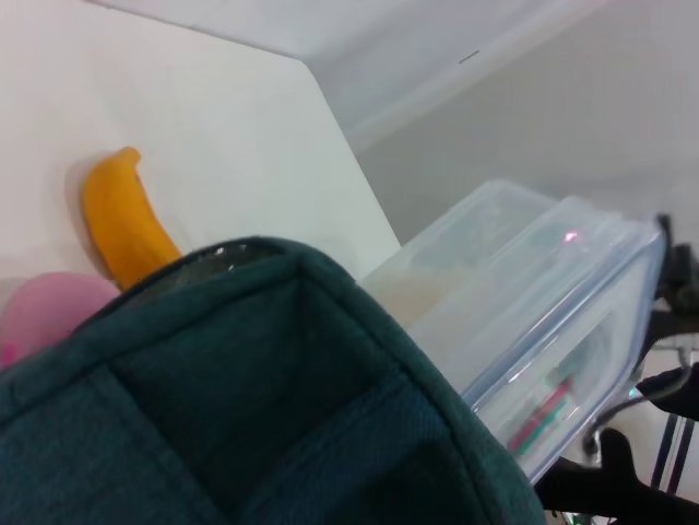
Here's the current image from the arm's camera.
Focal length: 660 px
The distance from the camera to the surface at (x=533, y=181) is 140.8 cm.
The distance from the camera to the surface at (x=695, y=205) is 134.0 cm.
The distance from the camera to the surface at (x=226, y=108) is 61.8 cm.
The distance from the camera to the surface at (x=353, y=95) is 108.1 cm.
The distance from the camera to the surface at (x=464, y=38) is 105.7 cm.
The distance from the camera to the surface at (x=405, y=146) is 145.7 cm.
